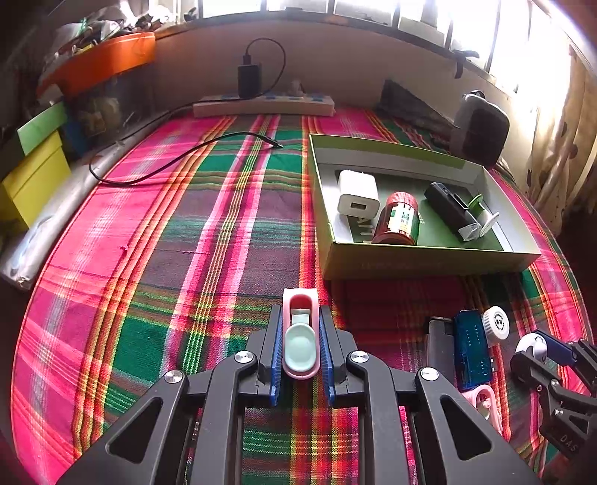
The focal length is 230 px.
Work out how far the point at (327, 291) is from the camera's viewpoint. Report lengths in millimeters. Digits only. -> 142
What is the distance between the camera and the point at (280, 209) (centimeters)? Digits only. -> 18.5
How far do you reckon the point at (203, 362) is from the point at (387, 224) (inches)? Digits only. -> 5.4
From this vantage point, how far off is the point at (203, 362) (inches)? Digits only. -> 4.3
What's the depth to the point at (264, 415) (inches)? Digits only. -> 3.7
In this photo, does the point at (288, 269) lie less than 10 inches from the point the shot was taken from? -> yes
